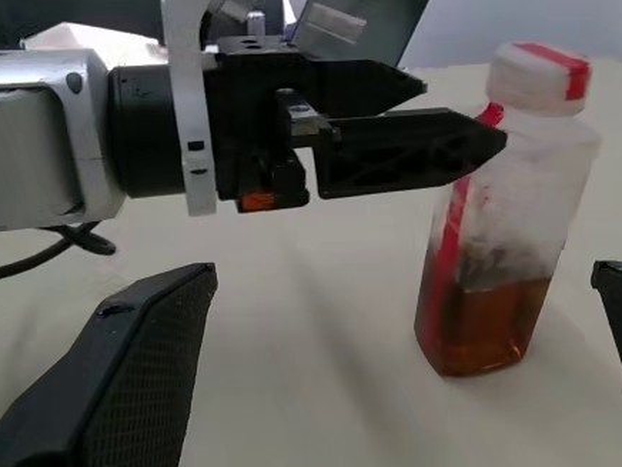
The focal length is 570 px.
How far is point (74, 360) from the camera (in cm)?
6.7
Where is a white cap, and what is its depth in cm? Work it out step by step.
Location: (538, 77)
Opposite edges: (491, 68), (586, 88)
Size in pixels = √((586 − 491)² + (88 − 68)²) = 97 px
Actual size ≈ 3.5 cm
Depth = focal length × actual size ÷ size in pixels = 570 × 3.5 ÷ 97 = 20.6 cm
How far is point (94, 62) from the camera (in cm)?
18.8
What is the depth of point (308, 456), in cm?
24.0
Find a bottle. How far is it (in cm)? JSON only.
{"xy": [504, 219], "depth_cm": 23.0}
